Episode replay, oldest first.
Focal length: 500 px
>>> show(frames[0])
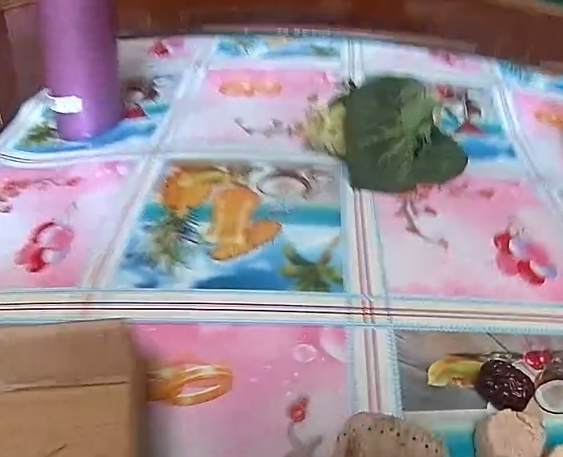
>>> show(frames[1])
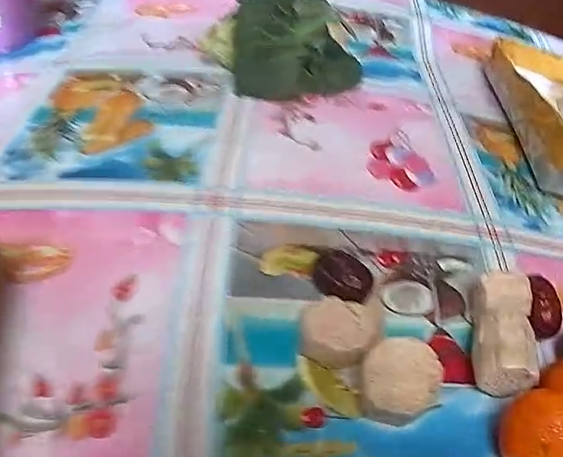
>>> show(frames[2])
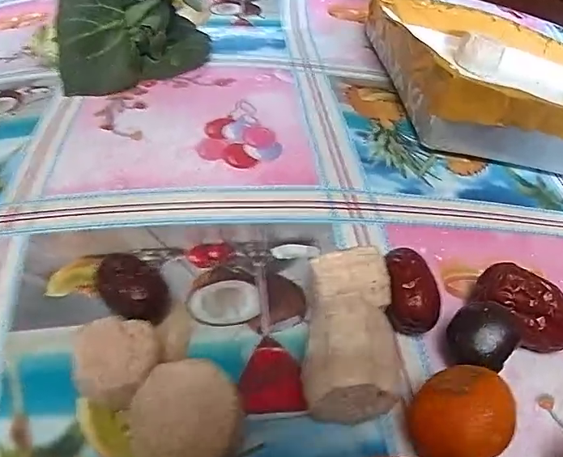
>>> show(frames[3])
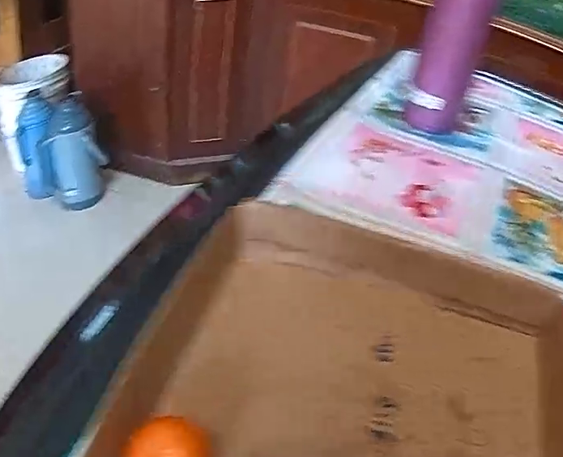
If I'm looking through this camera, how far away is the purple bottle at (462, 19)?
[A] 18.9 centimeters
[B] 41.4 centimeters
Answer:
[B] 41.4 centimeters
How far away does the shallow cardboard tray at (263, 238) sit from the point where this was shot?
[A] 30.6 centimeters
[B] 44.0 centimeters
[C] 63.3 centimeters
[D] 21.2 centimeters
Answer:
[A] 30.6 centimeters
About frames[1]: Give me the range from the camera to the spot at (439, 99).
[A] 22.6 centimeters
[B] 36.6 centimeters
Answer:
[B] 36.6 centimeters
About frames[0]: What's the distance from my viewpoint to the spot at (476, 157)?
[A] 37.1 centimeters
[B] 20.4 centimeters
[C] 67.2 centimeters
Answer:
[A] 37.1 centimeters
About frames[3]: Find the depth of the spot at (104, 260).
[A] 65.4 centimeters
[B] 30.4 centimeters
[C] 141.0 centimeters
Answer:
[C] 141.0 centimeters
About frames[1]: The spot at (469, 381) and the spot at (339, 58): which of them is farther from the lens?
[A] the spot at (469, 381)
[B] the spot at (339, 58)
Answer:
[B] the spot at (339, 58)
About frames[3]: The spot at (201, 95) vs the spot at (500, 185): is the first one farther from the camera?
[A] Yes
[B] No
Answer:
[A] Yes
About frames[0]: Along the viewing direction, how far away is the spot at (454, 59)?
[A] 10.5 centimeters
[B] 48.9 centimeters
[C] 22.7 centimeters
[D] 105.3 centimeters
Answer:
[B] 48.9 centimeters
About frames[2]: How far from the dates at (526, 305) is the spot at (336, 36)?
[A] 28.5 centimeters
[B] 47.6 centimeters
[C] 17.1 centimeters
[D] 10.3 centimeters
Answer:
[A] 28.5 centimeters
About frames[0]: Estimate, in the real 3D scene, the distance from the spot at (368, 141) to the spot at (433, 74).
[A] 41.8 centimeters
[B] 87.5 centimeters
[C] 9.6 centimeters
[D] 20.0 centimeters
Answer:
[D] 20.0 centimeters
